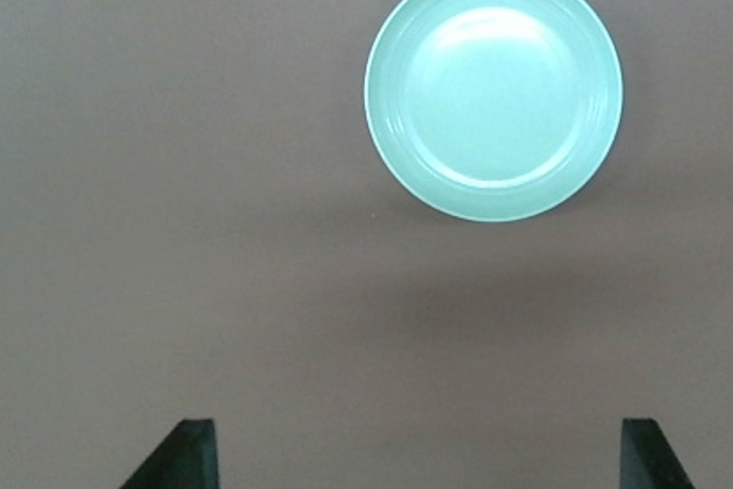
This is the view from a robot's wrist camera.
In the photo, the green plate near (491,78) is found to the right of the gripper.
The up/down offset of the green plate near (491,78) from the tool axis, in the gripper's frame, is 0.104 metres up.
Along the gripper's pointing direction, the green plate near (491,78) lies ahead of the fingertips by 0.390 metres.
